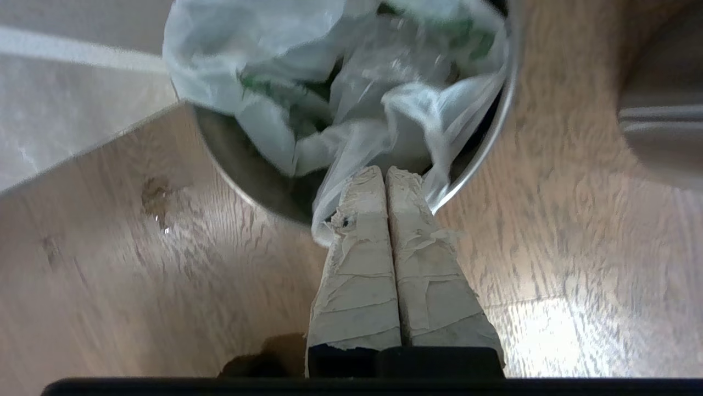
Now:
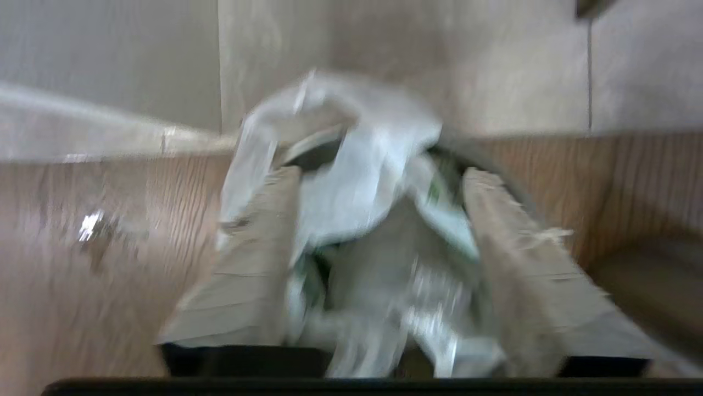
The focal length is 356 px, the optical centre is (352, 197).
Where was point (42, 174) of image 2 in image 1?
[98, 159]
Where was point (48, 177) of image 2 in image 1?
[103, 161]
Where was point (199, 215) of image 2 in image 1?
hidden
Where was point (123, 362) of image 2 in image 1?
[212, 299]
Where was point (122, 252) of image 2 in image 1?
[178, 205]
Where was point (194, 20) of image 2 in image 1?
out of view
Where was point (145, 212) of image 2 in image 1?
[184, 163]
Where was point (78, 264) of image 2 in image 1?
[150, 226]
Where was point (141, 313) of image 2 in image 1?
[211, 253]
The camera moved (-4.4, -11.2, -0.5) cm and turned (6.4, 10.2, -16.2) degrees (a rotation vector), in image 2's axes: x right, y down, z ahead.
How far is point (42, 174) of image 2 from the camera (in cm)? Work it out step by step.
In image 1: (98, 159)
Lens distortion: small
With the camera's turn undone = (98, 159) rotated by (-6.4, -10.2, 16.2) degrees = (14, 107)
Disparity in y = 107 - 174 = -67 px
Pixels from centre = 107 - 197 = -90 px
Depth = (focal length * move down - pixels from centre * move ahead) / disparity = (356 * (-11.2) - (-90) * (-0.5)) / (-67) = (-3987.2 - 45) / (-67) = -4032.2 / (-67) = 60.2 cm
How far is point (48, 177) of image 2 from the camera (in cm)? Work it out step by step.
In image 1: (103, 161)
Lens distortion: small
With the camera's turn undone = (103, 161) rotated by (-6.4, -10.2, 16.2) degrees = (19, 111)
Disparity in y = 111 - 177 = -66 px
Pixels from centre = 111 - 197 = -86 px
Depth = (focal length * move down - pixels from centre * move ahead) / disparity = (356 * (-11.2) - (-86) * (-0.5)) / (-66) = (-3987.2 - 43) / (-66) = -4030.2 / (-66) = 61.1 cm
